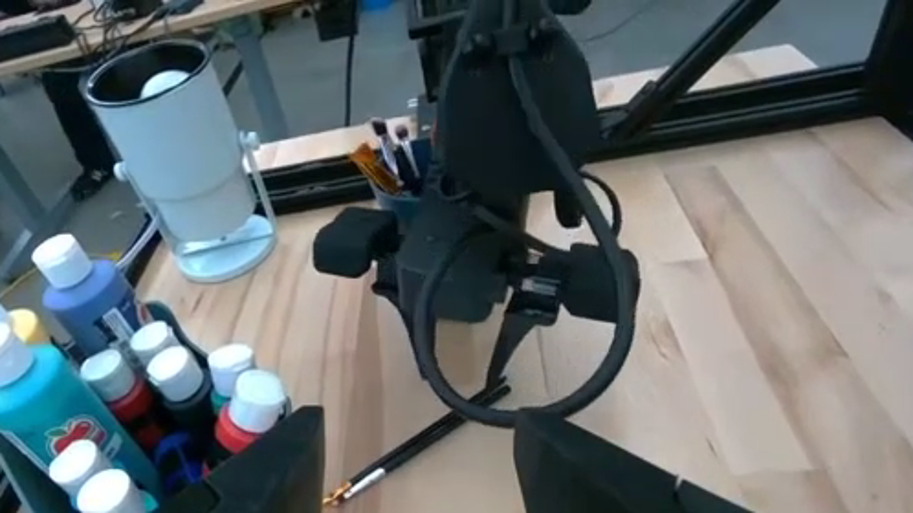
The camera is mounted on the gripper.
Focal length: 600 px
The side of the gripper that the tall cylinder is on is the left.
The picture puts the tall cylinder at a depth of 48.0 cm.
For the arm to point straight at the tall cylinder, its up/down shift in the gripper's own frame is 4.9 cm up.
